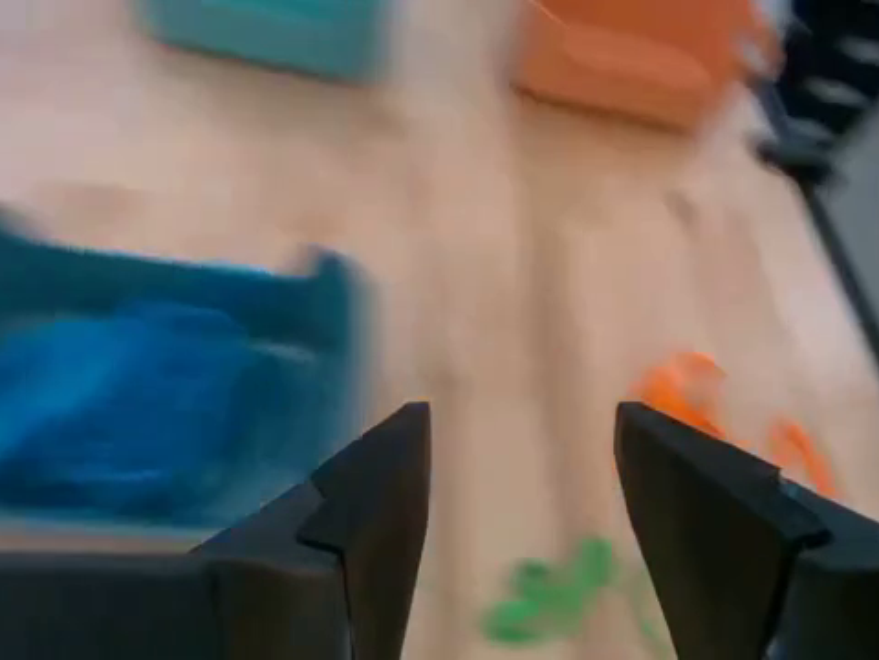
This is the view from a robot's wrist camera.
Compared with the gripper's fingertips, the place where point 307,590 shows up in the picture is lower.
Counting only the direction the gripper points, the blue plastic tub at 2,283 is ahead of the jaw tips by 0.11 m.
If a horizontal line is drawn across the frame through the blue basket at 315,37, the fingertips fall below it.
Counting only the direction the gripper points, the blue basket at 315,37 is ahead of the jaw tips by 0.26 m.
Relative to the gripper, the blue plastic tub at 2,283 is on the left.
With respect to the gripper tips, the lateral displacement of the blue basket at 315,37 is 0.09 m to the left.
